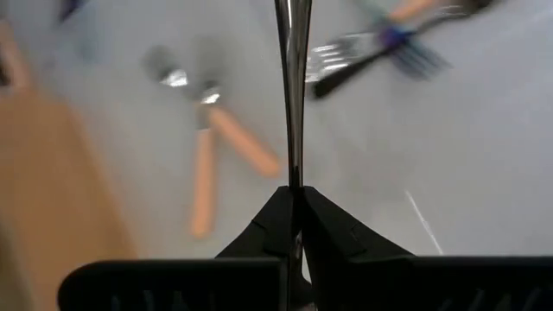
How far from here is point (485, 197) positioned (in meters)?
0.243

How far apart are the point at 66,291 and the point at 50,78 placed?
0.430 meters

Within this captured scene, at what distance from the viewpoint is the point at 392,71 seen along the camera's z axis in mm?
261

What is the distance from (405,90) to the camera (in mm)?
258

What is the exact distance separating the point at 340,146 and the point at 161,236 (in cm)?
21.8

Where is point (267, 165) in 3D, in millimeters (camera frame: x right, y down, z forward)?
(-8, 10, 278)

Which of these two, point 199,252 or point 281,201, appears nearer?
point 281,201

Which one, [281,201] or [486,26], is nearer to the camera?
[281,201]

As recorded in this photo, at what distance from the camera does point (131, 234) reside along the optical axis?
323 millimetres

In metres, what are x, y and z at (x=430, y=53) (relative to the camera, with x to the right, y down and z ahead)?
(0.138, -0.090, 0.250)

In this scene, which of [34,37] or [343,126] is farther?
[34,37]

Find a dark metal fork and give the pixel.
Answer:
(294, 86)

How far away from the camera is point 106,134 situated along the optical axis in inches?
13.16

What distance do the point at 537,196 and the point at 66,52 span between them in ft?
1.720

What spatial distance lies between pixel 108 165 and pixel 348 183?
0.275 metres

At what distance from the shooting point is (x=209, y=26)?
304 mm

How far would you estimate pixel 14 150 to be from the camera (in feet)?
1.204

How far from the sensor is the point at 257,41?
0.292 m
